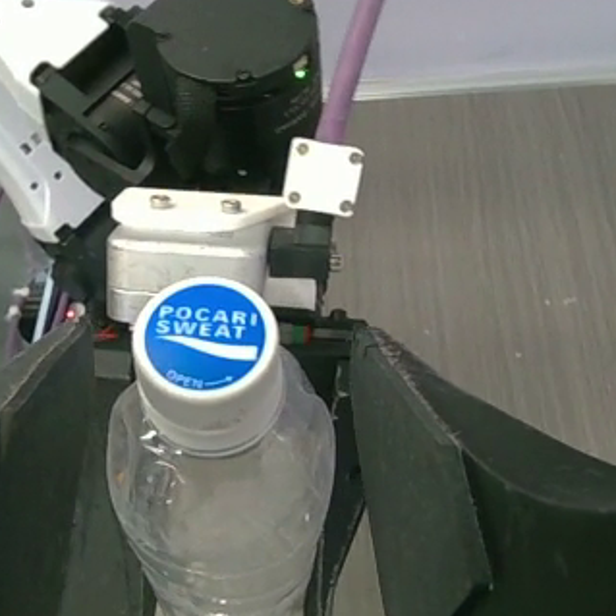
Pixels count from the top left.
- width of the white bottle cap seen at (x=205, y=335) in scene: 0.026 metres
